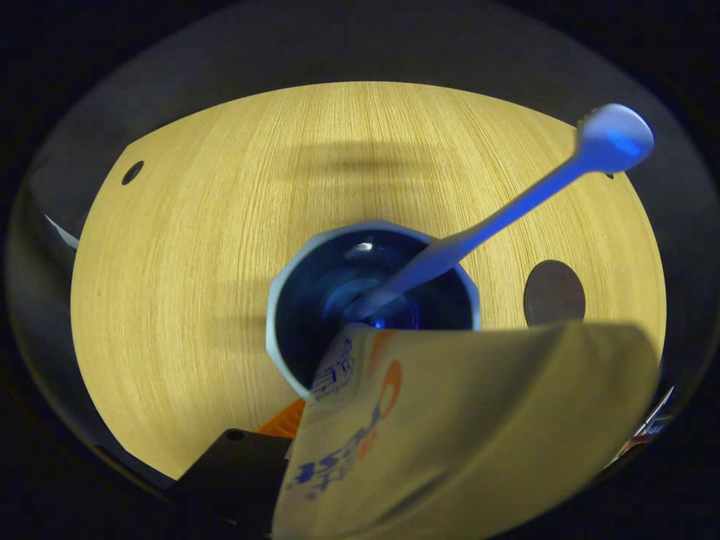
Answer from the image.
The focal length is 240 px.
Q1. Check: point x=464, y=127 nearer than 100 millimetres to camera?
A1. No.

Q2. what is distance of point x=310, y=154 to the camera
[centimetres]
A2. 20.0 centimetres.

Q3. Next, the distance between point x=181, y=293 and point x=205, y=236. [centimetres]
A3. 6.4 centimetres.

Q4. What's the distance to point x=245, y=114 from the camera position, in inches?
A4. 8.5 inches.

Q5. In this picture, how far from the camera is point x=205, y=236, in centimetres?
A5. 18.4 centimetres.

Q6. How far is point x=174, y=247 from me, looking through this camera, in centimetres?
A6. 18.4 centimetres.

